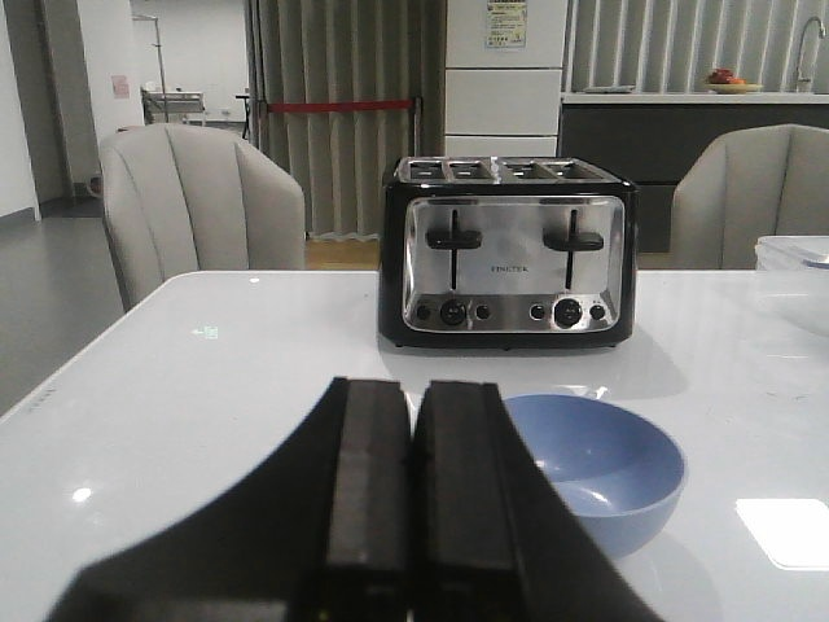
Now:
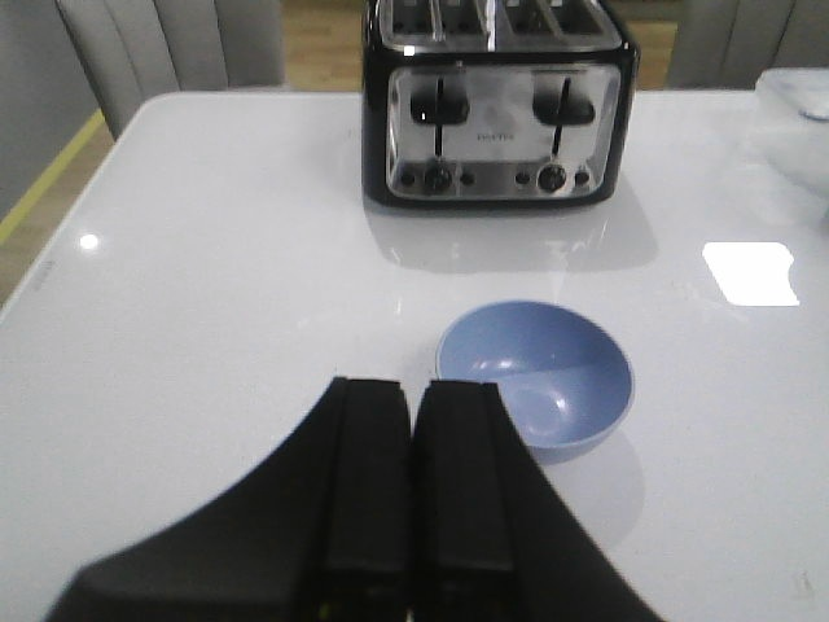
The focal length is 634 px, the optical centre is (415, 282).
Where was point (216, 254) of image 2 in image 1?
[223, 382]
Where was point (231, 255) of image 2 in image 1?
[238, 383]
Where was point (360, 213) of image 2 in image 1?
[375, 354]
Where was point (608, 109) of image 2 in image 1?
[615, 237]
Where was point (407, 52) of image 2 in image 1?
[424, 185]
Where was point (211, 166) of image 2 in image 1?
[228, 318]
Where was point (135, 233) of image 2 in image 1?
[142, 366]
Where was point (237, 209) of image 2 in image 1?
[249, 348]
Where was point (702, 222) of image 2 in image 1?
[729, 359]
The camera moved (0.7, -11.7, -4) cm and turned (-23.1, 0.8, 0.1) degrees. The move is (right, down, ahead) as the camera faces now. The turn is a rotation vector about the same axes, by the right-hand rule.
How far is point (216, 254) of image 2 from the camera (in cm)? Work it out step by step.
Same point in image 1: (223, 382)
Lens distortion: small
With the camera's turn undone = (223, 382) rotated by (23.1, -0.8, -0.1) degrees = (209, 123)
Shift in y = 123 - 254 = -131 px
Pixels from centre = 123 - 282 = -159 px
Depth = (focal length * move down - pixels from centre * move ahead) / shift = (634 * (-11.7) - (-159) * (-4)) / (-131) = (-7417.8 - 636) / (-131) = -8053.8 / (-131) = 61.5 cm
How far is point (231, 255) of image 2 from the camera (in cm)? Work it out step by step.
Same point in image 1: (238, 383)
Lens distortion: small
With the camera's turn undone = (238, 383) rotated by (23.1, -0.8, -0.1) degrees = (225, 124)
Shift in y = 124 - 255 = -131 px
Pixels from centre = 124 - 282 = -158 px
Depth = (focal length * move down - pixels from centre * move ahead) / shift = (634 * (-11.7) - (-158) * (-4)) / (-131) = (-7417.8 - 632) / (-131) = -8049.8 / (-131) = 61.4 cm
